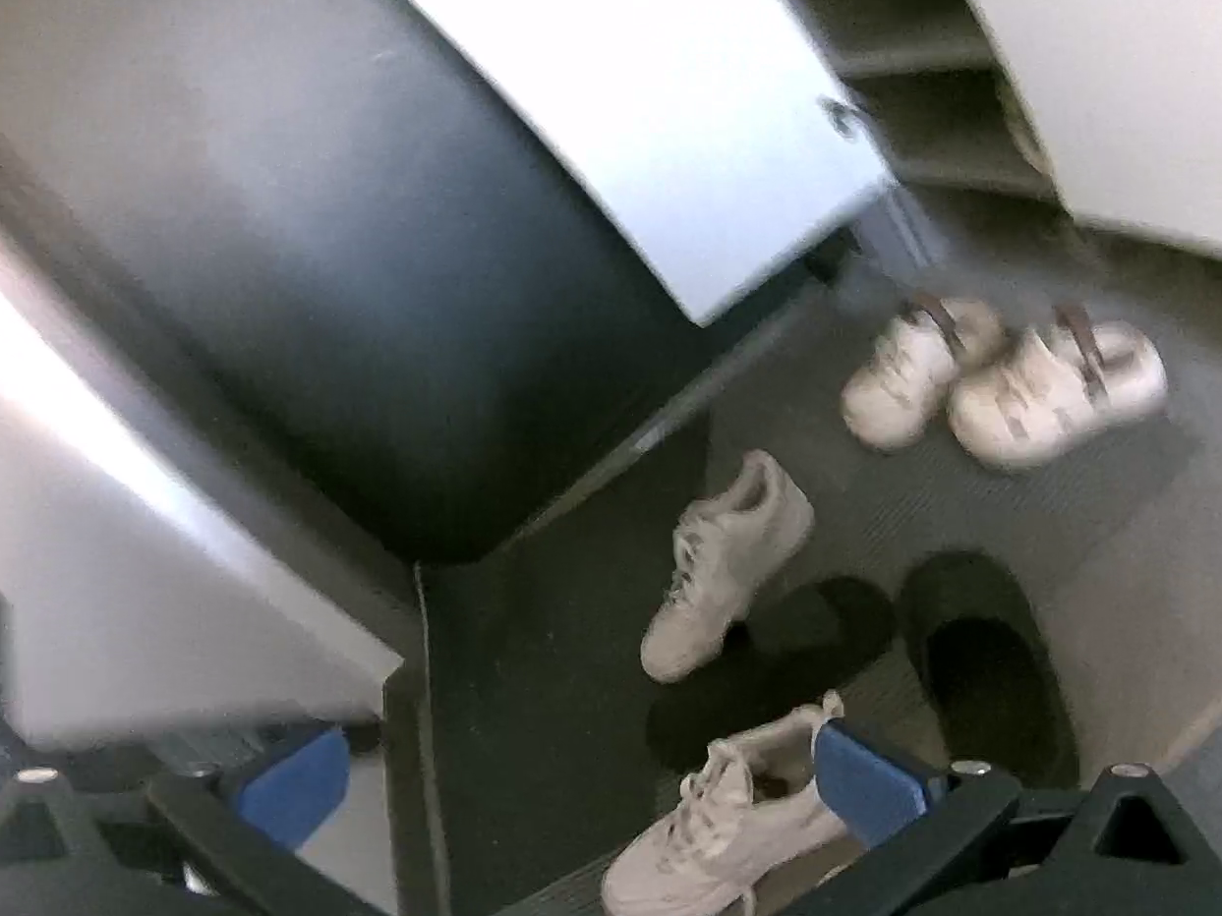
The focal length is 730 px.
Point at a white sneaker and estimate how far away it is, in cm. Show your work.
Location: (736, 541)
Opposite edges: (641, 659), (786, 474)
Apparent size = sqrt((786 - 641)**2 + (659 - 474)**2) = 235 px
Actual size ~ 26.5 cm
Depth = focal length * actual size / apparent size = 730 * 26.5 / 235 = 82.3 cm
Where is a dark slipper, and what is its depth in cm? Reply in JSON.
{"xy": [965, 620], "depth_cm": 53.9}
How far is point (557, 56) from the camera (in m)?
0.75
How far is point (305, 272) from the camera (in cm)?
100.7
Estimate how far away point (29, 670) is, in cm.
55.1
